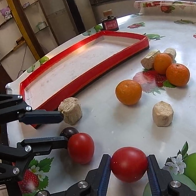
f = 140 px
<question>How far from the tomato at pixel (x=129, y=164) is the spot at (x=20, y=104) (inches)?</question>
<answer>~6.0 in</answer>
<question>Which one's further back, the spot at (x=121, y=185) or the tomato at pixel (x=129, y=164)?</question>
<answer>The spot at (x=121, y=185)</answer>
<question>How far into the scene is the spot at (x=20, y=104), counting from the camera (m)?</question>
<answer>~0.165 m</answer>
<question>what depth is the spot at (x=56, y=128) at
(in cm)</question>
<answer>~20.7 cm</answer>
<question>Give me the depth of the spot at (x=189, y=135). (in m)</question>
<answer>~0.123 m</answer>
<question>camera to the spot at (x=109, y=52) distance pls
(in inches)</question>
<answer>~13.1 in</answer>
